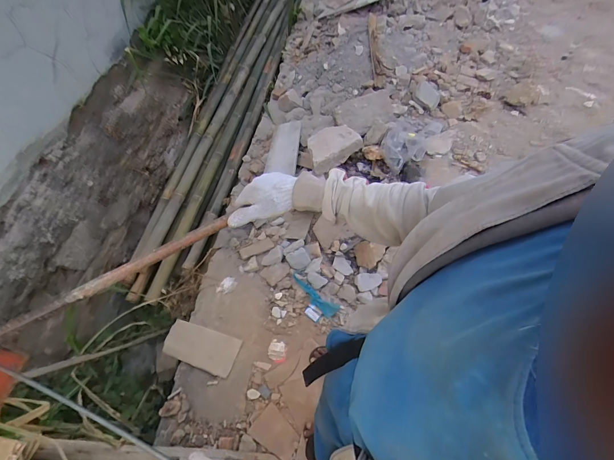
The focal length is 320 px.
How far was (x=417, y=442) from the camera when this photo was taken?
0.225 metres

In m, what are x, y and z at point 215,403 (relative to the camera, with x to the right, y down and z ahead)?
(-0.377, 0.717, 1.306)

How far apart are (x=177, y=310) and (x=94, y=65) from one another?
1.323 meters

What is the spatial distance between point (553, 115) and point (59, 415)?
308.0 centimetres

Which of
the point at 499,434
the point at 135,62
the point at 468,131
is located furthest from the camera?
the point at 468,131

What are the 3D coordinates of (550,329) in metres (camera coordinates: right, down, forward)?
(0.134, 0.055, 0.175)

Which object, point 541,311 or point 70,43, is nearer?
point 541,311

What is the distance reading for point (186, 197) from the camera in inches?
76.26

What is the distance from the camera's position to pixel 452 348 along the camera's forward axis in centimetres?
22.6

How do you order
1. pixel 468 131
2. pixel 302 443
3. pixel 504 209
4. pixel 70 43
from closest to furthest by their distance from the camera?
pixel 504 209 → pixel 302 443 → pixel 70 43 → pixel 468 131

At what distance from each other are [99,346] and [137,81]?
1430 millimetres

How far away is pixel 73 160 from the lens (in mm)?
1506

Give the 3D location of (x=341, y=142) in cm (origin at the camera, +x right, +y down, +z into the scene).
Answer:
(16.9, -42.9, 155.6)

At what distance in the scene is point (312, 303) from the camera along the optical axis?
4.880 ft

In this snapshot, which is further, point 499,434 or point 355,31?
point 355,31

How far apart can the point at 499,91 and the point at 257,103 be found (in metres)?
1.669

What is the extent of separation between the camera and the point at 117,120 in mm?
1736

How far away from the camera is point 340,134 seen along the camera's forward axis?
5.202 ft

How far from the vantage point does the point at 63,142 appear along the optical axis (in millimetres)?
1491

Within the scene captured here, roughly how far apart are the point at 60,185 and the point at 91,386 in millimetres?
945

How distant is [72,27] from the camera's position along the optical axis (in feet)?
4.599

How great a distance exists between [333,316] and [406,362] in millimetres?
1215

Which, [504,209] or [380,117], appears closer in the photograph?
[504,209]
